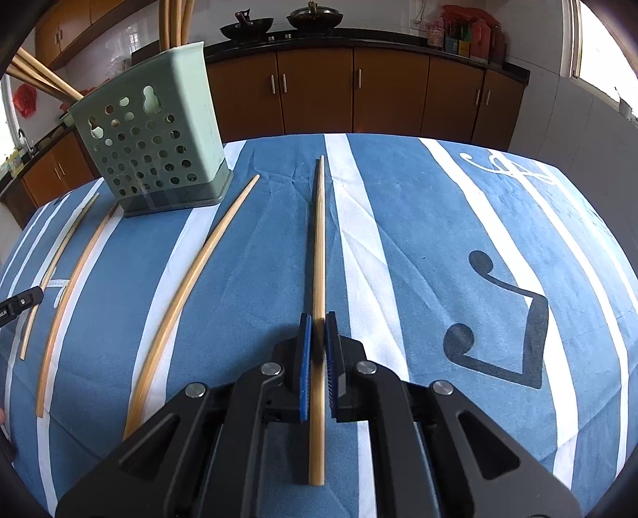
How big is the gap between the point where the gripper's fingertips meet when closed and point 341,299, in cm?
2.2

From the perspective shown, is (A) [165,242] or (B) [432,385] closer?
(B) [432,385]

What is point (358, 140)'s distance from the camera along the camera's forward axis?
28.0 cm

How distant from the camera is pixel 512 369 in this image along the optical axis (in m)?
0.10

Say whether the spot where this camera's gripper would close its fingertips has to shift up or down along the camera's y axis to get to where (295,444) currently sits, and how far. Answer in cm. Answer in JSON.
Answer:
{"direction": "down", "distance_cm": 5.0}

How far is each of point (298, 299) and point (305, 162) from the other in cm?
16.1

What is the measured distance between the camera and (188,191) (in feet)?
0.64

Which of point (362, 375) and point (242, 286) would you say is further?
point (242, 286)

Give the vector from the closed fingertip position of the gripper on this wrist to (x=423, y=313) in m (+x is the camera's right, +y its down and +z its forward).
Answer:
(0.060, -0.005, 0.003)

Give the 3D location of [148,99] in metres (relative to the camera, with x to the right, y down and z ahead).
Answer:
(-0.124, -0.117, 0.119)

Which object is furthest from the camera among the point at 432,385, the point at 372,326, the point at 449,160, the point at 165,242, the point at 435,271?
the point at 449,160

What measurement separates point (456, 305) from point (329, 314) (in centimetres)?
8.2

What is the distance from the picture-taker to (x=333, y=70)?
3.168 ft

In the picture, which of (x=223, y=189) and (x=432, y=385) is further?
(x=223, y=189)

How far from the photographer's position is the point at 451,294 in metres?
0.14

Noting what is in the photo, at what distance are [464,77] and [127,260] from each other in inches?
63.37

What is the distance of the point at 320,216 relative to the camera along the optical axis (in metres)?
0.18

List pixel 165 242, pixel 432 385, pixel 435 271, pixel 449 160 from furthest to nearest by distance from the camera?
1. pixel 449 160
2. pixel 165 242
3. pixel 435 271
4. pixel 432 385

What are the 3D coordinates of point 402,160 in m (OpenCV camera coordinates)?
(0.093, -0.110, 0.248)

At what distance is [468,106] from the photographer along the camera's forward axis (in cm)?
105.5

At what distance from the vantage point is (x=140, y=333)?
125 mm

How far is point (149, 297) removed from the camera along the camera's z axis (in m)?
0.14

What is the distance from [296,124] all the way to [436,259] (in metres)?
1.29

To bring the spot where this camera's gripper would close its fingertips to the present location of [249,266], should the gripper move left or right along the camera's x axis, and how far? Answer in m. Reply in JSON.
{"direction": "left", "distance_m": 0.047}

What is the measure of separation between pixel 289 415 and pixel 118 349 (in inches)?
5.38

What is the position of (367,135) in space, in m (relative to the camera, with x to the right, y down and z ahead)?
(0.064, -0.163, 0.291)

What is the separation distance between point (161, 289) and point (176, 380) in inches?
2.72
